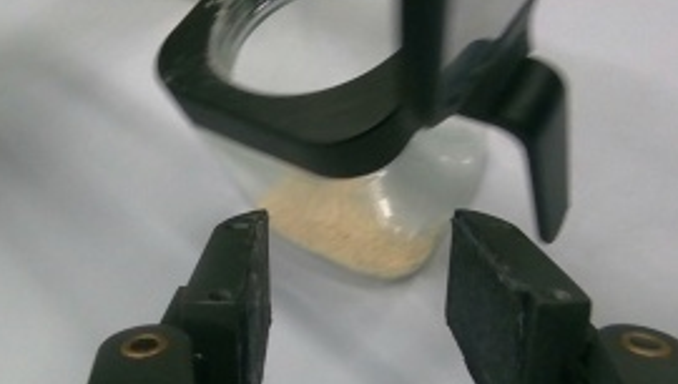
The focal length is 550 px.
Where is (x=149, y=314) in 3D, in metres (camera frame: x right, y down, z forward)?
(-0.073, 0.047, 0.203)

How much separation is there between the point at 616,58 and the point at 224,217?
16.2 cm

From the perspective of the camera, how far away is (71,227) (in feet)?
0.78

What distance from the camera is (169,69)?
0.14m

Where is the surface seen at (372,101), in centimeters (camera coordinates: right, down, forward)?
(0.7, -1.9, 12.0)

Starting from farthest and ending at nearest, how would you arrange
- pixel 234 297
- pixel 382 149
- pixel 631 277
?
1. pixel 631 277
2. pixel 382 149
3. pixel 234 297

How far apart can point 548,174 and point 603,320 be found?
58mm

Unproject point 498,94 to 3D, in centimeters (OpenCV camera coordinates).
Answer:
(3.5, -2.1, 12.2)

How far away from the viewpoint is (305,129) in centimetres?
12.1

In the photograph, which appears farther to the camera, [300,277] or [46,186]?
[46,186]

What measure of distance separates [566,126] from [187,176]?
0.16 metres

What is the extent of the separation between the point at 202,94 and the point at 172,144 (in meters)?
0.12

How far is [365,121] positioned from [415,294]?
0.270ft

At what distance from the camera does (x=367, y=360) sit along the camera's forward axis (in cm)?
17.2

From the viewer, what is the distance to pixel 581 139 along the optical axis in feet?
0.65

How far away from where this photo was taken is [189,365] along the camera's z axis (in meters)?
0.06

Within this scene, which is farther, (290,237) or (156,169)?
(156,169)

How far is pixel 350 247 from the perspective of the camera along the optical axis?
0.20 metres

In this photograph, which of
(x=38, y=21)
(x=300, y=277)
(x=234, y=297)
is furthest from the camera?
(x=38, y=21)

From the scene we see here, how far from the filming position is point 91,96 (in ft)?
0.93

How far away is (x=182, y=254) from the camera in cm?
21.4

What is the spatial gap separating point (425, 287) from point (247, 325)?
116 millimetres

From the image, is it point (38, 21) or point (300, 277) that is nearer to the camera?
point (300, 277)
